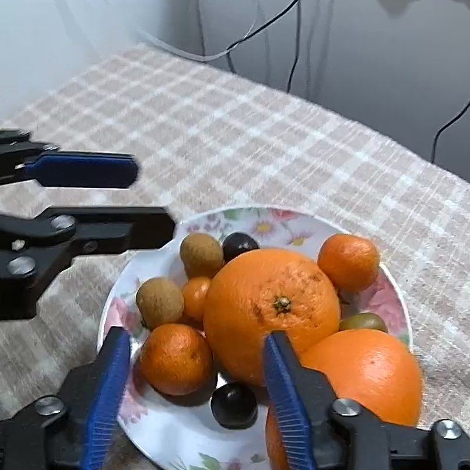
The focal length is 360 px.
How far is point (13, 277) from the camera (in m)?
0.090
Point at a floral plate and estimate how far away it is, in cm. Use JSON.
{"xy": [183, 438], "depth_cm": 16.7}
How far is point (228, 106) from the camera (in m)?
0.371
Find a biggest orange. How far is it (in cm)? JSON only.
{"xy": [267, 290], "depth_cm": 16.9}
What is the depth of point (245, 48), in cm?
55.8
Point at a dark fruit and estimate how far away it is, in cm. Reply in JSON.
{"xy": [235, 401], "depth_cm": 17.8}
